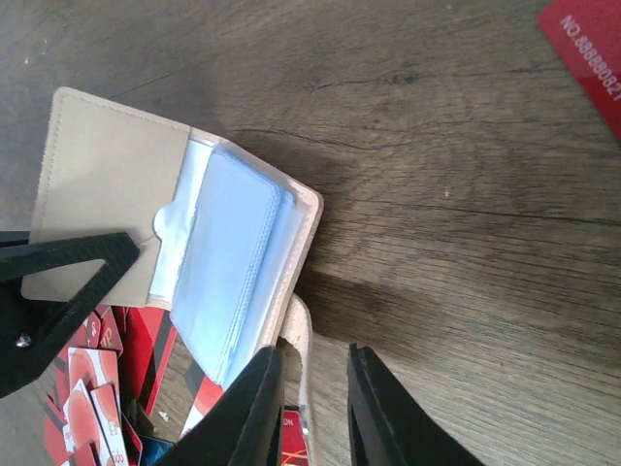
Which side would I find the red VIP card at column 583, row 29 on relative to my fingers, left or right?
Right.

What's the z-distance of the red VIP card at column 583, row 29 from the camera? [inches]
3.9 inches.

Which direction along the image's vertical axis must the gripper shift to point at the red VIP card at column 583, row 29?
Up.

